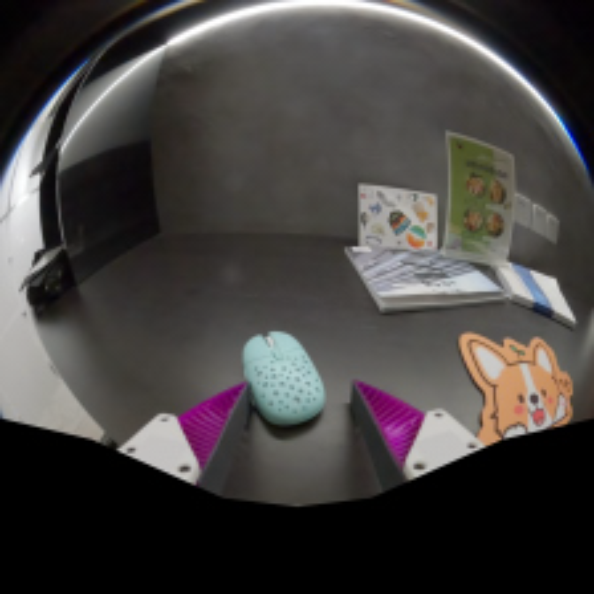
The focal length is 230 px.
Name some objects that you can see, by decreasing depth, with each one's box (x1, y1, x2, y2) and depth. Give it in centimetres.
1. white illustrated card: [358, 183, 438, 249]; 49.0 cm
2. white and gray book: [345, 247, 506, 313]; 35.8 cm
3. mint green computer mouse: [244, 331, 326, 427]; 15.3 cm

